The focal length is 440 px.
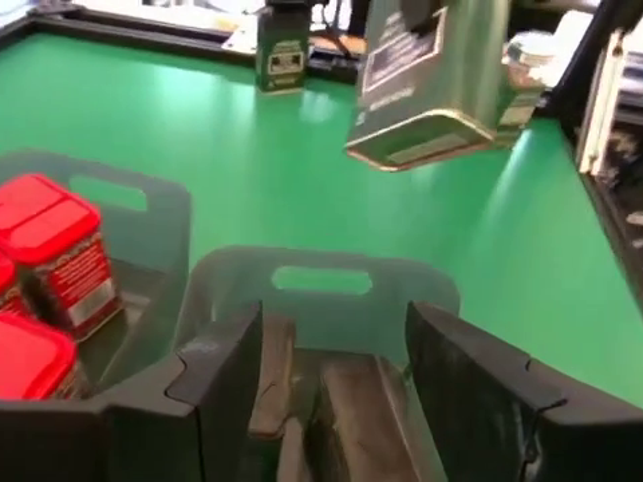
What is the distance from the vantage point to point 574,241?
15.71 inches

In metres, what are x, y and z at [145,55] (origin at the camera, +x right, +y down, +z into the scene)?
(-0.240, -0.252, 0.571)

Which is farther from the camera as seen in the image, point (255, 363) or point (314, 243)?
point (314, 243)

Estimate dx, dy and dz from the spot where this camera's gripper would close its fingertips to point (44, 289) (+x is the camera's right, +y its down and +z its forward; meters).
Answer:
(-0.149, 0.006, 0.109)

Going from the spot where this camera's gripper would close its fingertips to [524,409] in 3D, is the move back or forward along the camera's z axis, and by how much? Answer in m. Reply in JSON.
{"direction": "back", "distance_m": 0.050}

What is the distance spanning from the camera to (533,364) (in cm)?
7.3

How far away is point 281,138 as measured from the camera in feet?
1.521

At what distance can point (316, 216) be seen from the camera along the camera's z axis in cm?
38.1

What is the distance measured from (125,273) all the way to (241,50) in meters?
0.388

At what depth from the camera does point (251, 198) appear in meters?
0.387

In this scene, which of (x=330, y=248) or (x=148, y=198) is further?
(x=330, y=248)

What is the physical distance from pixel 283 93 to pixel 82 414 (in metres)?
0.538

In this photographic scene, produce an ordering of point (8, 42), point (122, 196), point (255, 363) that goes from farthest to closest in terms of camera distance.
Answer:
point (8, 42) > point (122, 196) > point (255, 363)

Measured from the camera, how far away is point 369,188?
0.419 meters

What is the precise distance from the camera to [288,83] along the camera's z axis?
536 mm

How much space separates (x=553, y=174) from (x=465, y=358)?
0.465 metres

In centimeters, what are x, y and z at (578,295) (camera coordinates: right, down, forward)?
(19.9, 4.2, 35.3)

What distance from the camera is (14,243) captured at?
20.5cm

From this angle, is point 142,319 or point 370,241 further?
point 370,241

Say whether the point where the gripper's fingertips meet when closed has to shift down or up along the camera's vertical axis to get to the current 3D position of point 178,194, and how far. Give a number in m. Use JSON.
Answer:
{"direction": "up", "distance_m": 0.049}

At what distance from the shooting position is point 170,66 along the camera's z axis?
0.556 metres

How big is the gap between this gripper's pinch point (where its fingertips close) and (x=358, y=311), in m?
0.119

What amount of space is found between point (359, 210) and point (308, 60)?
10.95 inches

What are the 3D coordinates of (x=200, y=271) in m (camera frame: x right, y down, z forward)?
(-0.059, 0.015, 0.206)

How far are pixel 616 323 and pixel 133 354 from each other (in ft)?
1.126

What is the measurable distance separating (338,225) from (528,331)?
0.538 ft

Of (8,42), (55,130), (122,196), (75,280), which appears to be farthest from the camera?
(8,42)
